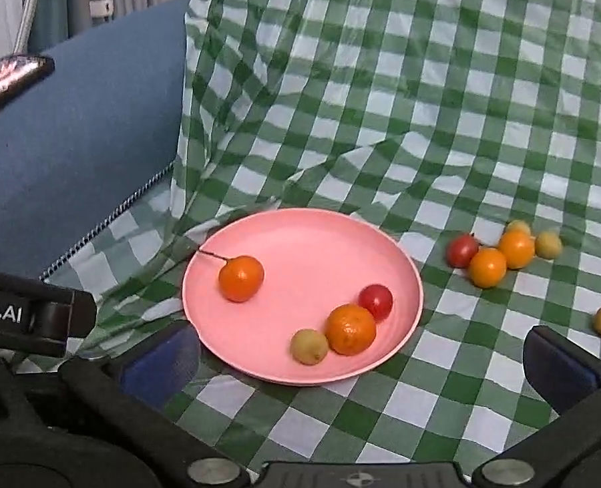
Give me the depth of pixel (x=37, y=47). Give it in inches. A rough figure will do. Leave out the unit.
33
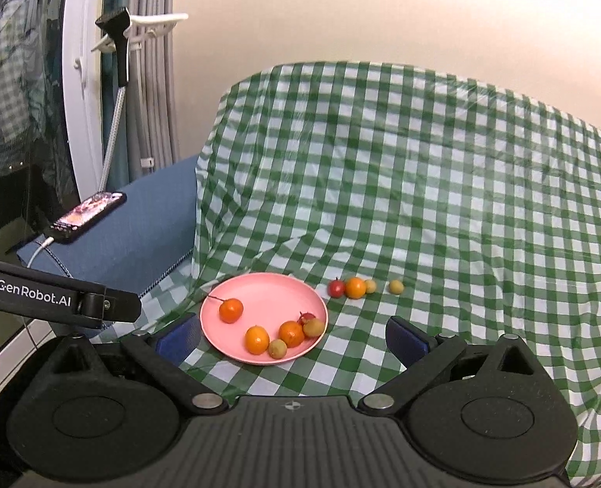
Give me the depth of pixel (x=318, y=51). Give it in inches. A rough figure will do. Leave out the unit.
31
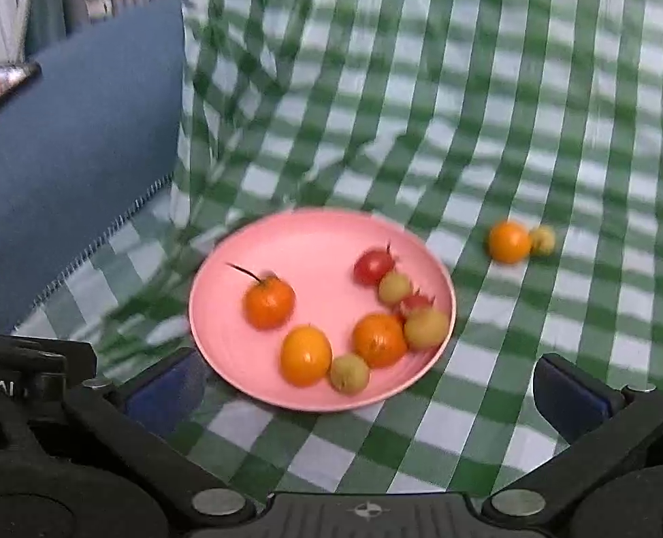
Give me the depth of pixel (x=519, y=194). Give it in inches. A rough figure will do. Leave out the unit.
20
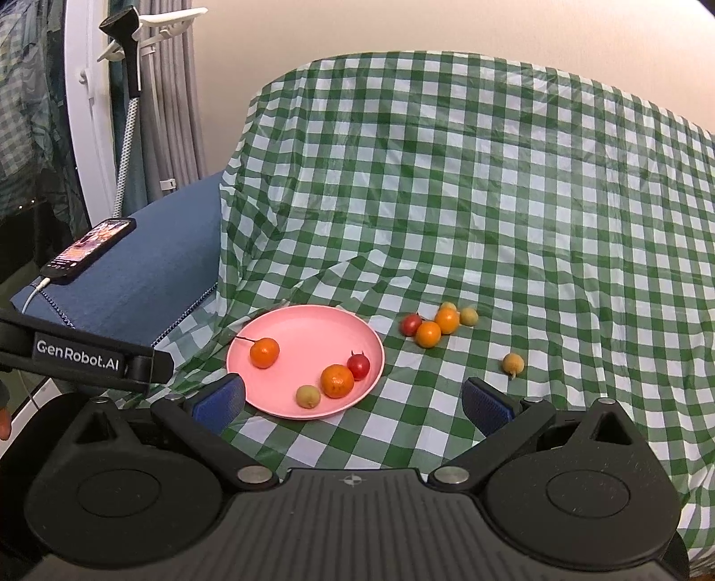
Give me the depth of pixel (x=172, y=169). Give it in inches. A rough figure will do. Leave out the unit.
36
